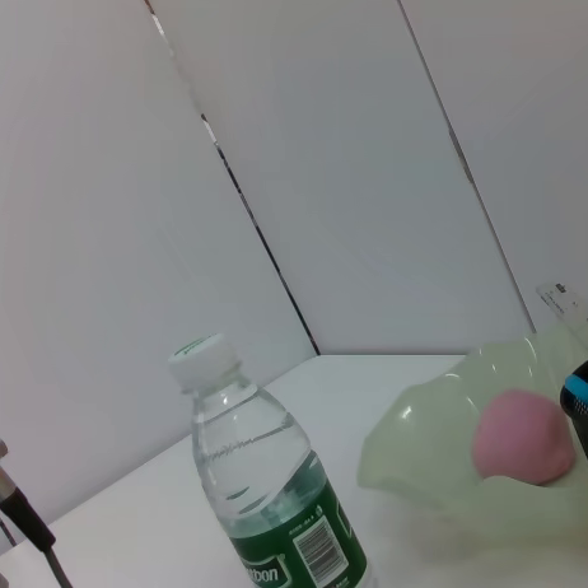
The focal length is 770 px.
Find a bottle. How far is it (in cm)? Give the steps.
Location: (264, 480)
Edge pixels: (208, 501), (311, 450)
Apparent size = sqrt((311 - 208)**2 + (501 - 450)**2) = 115 px
Physical size ~ 5.7 cm
Depth = focal length * physical size / apparent size = 770 * 5.7 / 115 = 38.2 cm
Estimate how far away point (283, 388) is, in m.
0.923
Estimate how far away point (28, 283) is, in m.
0.829
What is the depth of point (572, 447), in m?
0.480
